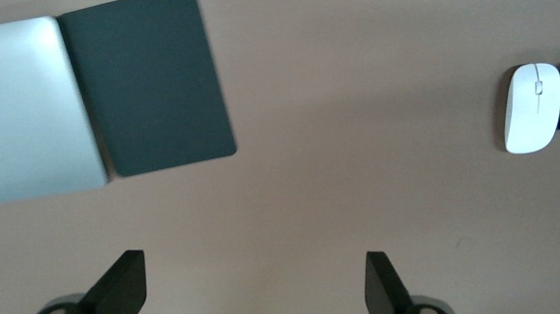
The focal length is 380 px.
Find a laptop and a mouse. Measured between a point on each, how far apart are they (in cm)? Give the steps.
Laptop: pixel (31, 147), depth ~ 45.7 cm
Mouse: pixel (534, 92), depth ~ 43.5 cm
Difference in the image plane ~ 60.7 cm
Depth difference = 45.7 - 43.5 = 2.2 cm
Total distance = sqrt(difference in the image plane**2 + depth difference**2) = sqrt(60.7**2 + 2.2**2) = 60.7 cm
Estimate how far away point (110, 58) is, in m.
0.436
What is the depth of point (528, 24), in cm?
43.5
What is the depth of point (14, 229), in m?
0.503
